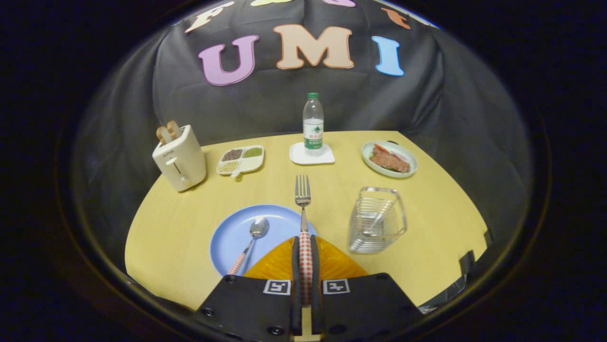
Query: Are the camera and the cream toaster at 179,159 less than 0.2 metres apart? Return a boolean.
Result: False
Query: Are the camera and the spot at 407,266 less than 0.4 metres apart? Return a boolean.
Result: True
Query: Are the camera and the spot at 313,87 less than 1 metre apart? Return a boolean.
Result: True
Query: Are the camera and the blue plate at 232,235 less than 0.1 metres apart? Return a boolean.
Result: False
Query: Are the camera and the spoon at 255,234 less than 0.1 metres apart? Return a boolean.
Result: False
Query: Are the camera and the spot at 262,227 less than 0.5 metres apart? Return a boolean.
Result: True
